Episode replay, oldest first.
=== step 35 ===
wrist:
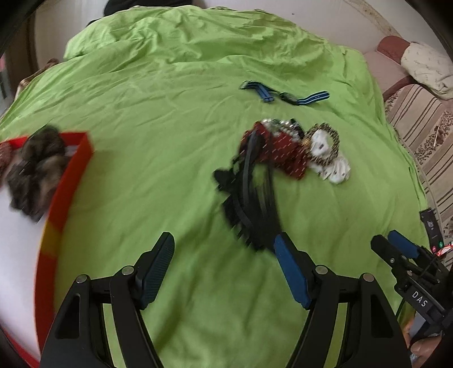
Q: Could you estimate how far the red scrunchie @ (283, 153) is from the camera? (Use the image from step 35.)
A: 0.172 m
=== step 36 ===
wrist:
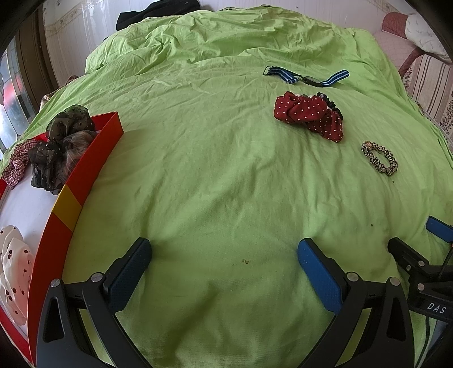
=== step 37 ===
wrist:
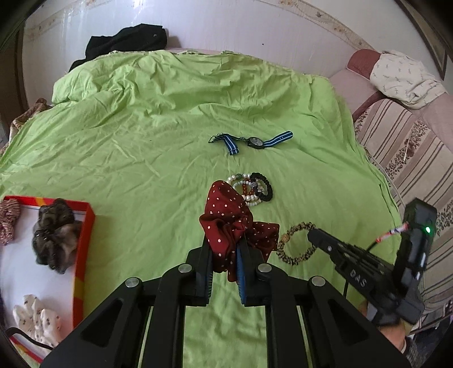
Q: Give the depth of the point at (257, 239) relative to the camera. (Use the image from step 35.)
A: 0.140 m
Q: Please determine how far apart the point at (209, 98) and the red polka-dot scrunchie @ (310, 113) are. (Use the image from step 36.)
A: 0.136 m
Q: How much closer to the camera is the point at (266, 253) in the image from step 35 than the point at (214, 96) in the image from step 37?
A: 0.284 m
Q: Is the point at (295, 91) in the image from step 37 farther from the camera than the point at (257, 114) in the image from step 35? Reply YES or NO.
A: YES
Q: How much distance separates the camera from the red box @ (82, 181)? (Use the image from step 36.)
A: 0.111 m
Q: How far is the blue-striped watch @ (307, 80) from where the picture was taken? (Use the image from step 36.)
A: 0.300 m
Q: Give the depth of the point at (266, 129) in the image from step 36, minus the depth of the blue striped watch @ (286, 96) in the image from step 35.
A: -0.167 m
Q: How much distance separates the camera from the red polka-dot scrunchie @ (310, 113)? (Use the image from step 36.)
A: 0.146 m
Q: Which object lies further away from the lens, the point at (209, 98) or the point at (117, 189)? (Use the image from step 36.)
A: the point at (209, 98)
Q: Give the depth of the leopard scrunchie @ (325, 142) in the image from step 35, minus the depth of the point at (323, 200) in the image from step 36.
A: 0.076 m
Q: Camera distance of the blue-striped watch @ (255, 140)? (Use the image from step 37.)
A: 0.429 m
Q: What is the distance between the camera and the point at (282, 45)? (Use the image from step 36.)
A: 0.325 m
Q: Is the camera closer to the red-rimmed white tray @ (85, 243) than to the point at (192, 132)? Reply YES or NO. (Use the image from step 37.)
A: YES
